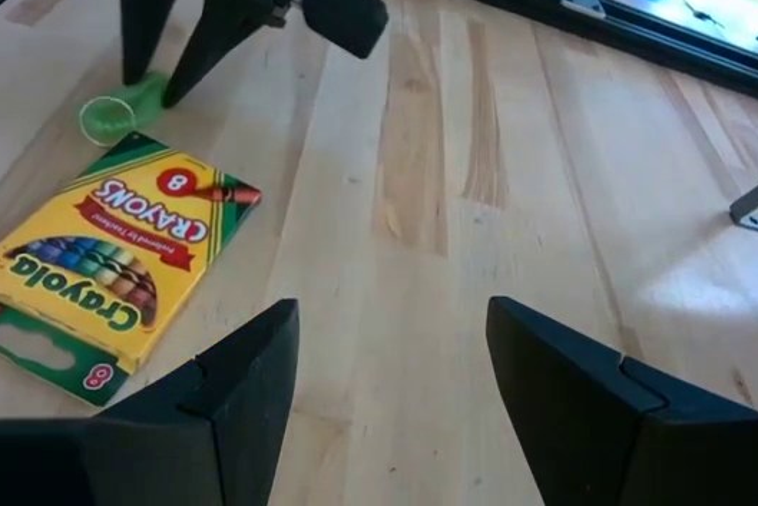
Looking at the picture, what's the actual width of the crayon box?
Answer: Just about 6.9 cm.
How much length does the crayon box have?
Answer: I make the crayon box about 10.8 cm.
